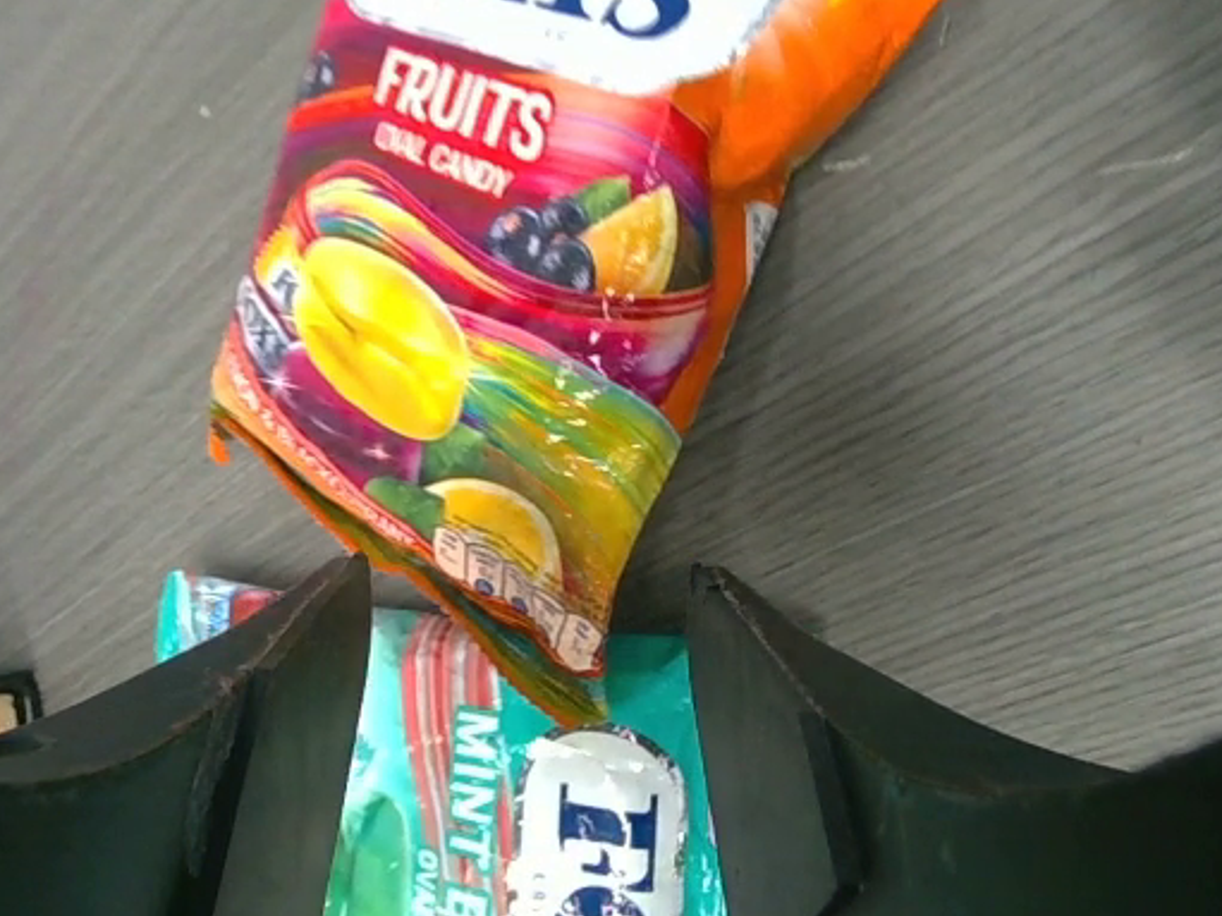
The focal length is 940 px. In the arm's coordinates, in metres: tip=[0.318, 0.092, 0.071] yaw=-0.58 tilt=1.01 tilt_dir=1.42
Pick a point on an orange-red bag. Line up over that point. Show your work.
Orange-red bag: at (536, 309)
Spot straight below the gripper: (574, 578)
Gap right in the picture: about -0.004 m
Gap up in the picture: about 0.046 m
Picture right, in the arm's axes = (cos(yaw), sin(yaw)) = (cos(-0.58), sin(-0.58)) = (0.836, -0.548)
Picture up, in the arm's axes = (-sin(yaw), cos(yaw)) = (0.548, 0.836)
Move = gap right * picture right + gap up * picture up = -0.004 * (0.836, -0.548) + 0.046 * (0.548, 0.836) = (0.022, 0.041) m
Target = tip + move = (0.318, 0.092) + (0.022, 0.041) = (0.340, 0.133) m
Length of the move = sqrt(0.022^2 + 0.041^2) = 0.047 m
Already lined up (within 0.02 m)? 0.047 >= 0.02, so no
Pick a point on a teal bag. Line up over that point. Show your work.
Teal bag: at (515, 862)
Spot straight below the gripper: (574, 578)
Gap right in the picture: about -0.022 m
Gap up in the picture: about -0.058 m
Picture right, in the arm's axes = (cos(yaw), sin(yaw)) = (cos(-0.58), sin(-0.58)) = (0.836, -0.548)
Picture up, in the arm's axes = (-sin(yaw), cos(yaw)) = (0.548, 0.836)
Move = gap right * picture right + gap up * picture up = -0.022 * (0.836, -0.548) + (-0.058) * (0.548, 0.836) = (-0.050, -0.036) m
Target = tip + move = (0.318, 0.092) + (-0.050, -0.036) = (0.268, 0.056) m
Length of the move = sqrt((-0.050)^2 + (-0.036)^2) = 0.062 m
Already lined up (within 0.02 m)? 0.062 >= 0.02, so no
